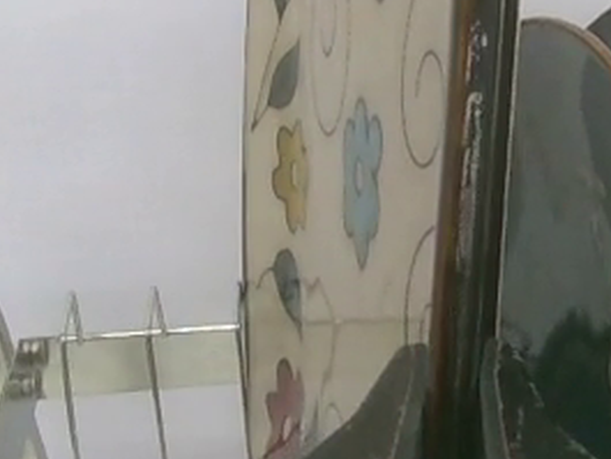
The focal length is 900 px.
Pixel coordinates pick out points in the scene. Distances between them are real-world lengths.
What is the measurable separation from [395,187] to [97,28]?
0.346 meters

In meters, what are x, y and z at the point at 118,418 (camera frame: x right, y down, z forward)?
(-0.118, 0.123, 0.603)

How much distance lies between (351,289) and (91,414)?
451 mm

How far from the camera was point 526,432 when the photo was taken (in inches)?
3.97

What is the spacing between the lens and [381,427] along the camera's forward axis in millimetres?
104

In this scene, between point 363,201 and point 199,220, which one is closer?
point 363,201

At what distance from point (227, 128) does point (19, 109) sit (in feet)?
0.340

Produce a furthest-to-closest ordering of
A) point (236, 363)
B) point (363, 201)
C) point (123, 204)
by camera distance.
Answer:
point (123, 204) > point (236, 363) > point (363, 201)

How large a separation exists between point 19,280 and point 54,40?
0.145 m

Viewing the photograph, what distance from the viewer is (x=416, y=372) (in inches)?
4.96

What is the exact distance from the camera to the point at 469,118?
118mm

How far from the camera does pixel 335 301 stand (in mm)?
206

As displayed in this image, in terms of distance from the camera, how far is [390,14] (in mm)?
160

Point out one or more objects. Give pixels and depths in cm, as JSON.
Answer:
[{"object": "upright plate", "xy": [337, 121], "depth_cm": 20.0}]

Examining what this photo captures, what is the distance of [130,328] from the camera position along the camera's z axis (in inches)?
22.22

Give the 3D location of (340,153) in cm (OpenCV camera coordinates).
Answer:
(0.8, -1.6, 19.8)

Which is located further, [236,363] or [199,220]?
[199,220]

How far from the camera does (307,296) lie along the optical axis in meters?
0.231
